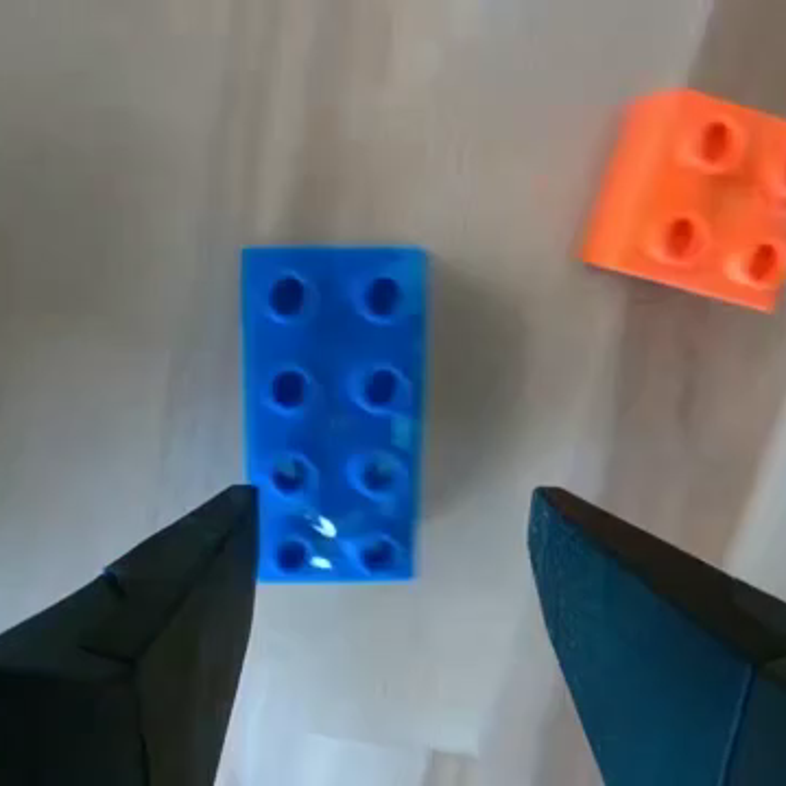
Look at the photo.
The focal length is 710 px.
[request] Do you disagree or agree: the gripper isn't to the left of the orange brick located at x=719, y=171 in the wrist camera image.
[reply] Disagree
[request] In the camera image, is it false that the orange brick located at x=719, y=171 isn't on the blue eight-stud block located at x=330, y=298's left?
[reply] No
